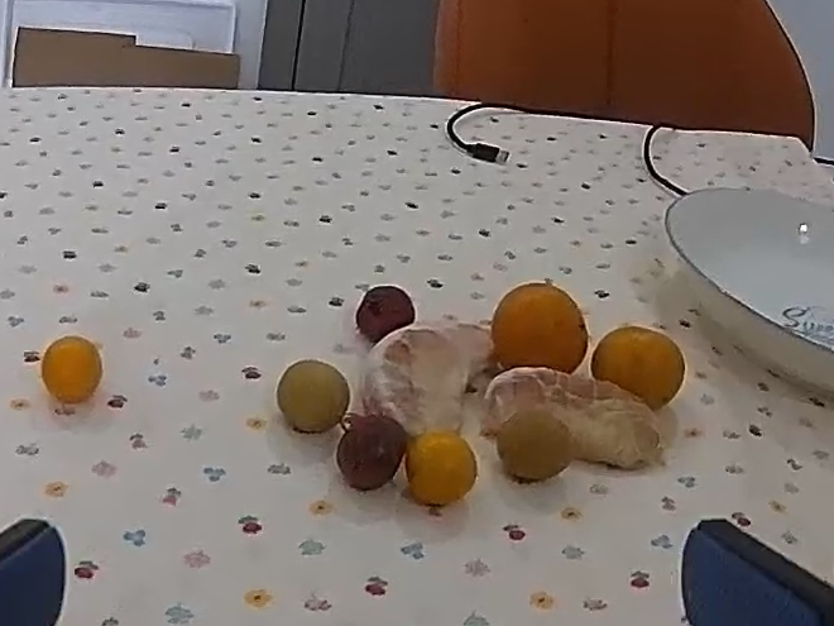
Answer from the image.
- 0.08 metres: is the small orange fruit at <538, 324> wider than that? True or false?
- false
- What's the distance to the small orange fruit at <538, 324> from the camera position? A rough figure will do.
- 0.38 metres
